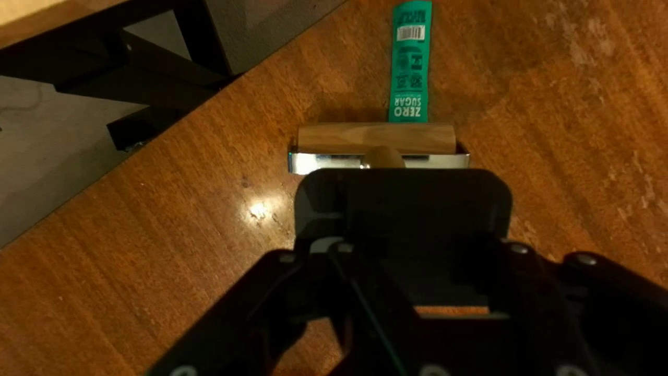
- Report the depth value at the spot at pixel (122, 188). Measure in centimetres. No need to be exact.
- The camera is 35cm from the spot at pixel (122, 188).
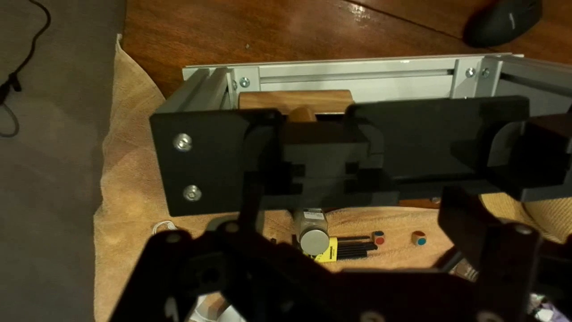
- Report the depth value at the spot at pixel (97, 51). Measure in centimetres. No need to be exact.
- The camera is 114cm from the spot at pixel (97, 51).
